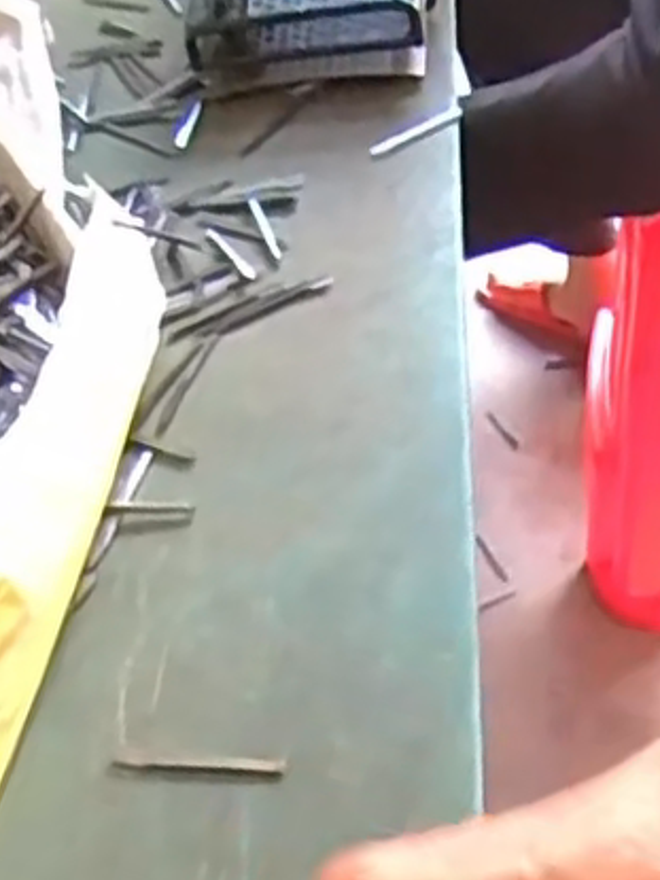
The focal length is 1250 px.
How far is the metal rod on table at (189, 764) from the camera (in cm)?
45.4
